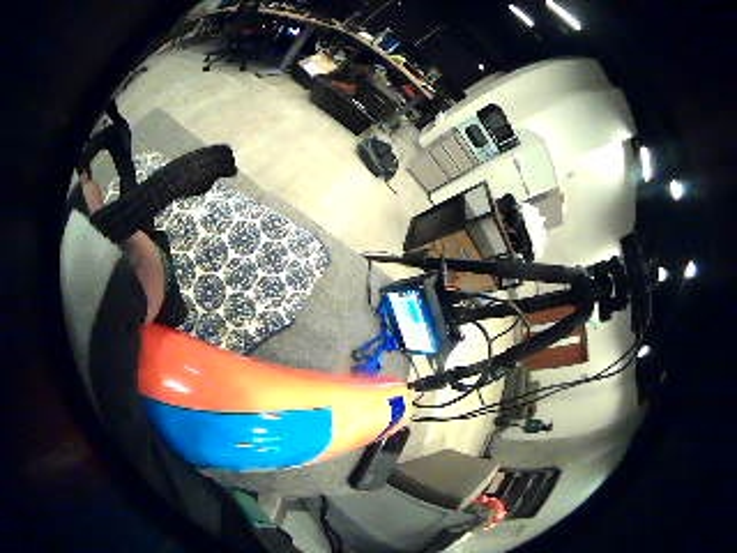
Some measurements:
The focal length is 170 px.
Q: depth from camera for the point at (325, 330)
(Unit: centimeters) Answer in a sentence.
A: The range from the camera to the point at (325, 330) is 23.1 centimeters.
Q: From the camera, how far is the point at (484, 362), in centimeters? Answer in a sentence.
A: In this image, the depth of the point at (484, 362) is roughly 21.9 centimeters.
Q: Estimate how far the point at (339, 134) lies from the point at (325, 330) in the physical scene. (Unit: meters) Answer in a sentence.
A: The straight-line distance between the point at (325, 330) and the point at (339, 134) is 1.560 meters.
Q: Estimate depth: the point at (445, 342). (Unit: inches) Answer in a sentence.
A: The camera sees the point at (445, 342) at a depth of 9.2 inches.
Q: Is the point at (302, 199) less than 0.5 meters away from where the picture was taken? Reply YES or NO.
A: NO
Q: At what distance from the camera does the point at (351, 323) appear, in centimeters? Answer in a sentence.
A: The point at (351, 323) lies at roughly 25.9 centimeters from the camera.
